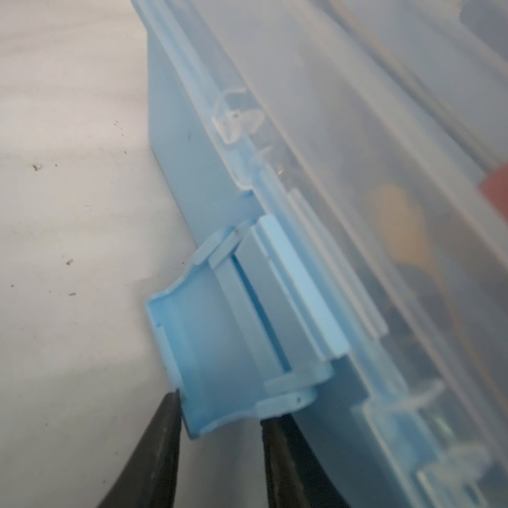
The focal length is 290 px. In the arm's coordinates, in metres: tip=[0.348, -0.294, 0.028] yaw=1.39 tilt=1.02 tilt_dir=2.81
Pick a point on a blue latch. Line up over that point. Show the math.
Blue latch: pixel (278, 337)
Going straight down, the gripper lands at: (220, 411)
Error right in the image ≈ 0.003 m
Error up in the image ≈ 0.012 m
Image right, in the arm's axes = (cos(yaw), sin(yaw)) = (cos(1.39), sin(1.39)) = (0.180, 0.984)
Image up, in the arm's axes = (-sin(yaw), cos(yaw)) = (-0.984, 0.180)
Move = error right × image right + error up × image up = 0.003 × (0.180, 0.984) + 0.012 × (-0.984, 0.180) = (-0.011, 0.005) m
Goal = tip + move = (0.348, -0.294) + (-0.011, 0.005) = (0.337, -0.289) m
Length of the move = √((-0.011)² + 0.005²) = 0.012 m
Already lined up (within 0.02 m)? 0.012 < 0.02, so yes
